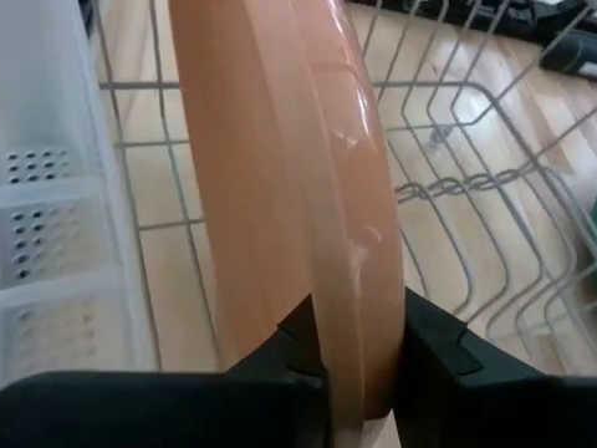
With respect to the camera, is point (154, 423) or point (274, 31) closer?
point (154, 423)

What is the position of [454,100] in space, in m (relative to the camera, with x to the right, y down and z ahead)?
(0.145, -0.115, 0.365)

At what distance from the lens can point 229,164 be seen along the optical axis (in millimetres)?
164

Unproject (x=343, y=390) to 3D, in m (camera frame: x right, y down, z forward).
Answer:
(0.008, 0.028, 0.066)

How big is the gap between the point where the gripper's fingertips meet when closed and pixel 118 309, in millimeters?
151

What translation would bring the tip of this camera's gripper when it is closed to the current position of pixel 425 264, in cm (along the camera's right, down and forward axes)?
(7.3, 0.8, 16.9)

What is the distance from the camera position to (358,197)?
0.067 metres

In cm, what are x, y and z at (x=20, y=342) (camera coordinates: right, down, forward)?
(-12.9, 5.5, 19.3)

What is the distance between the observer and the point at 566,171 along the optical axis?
383mm

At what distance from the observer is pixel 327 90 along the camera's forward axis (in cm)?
6.8

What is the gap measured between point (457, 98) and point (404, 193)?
0.123m

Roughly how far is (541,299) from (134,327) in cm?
28.0

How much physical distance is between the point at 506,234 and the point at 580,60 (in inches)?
11.75

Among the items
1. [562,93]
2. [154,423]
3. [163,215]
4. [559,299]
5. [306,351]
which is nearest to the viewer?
[154,423]

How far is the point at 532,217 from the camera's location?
0.336 metres

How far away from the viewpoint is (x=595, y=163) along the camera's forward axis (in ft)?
1.324

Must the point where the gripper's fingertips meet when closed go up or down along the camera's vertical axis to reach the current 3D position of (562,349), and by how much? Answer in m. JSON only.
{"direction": "down", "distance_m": 0.070}

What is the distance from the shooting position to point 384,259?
6.8 cm

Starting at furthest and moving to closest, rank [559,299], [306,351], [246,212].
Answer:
[559,299] > [246,212] > [306,351]

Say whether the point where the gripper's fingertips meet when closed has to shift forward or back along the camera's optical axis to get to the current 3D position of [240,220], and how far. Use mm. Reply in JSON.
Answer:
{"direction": "forward", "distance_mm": 56}

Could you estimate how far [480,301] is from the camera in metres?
0.275

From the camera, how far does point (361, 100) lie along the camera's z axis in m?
0.069

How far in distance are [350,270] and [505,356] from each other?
28 millimetres

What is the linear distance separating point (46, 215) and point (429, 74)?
34.9 centimetres

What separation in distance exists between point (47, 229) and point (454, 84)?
0.362m

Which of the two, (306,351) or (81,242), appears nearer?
(306,351)
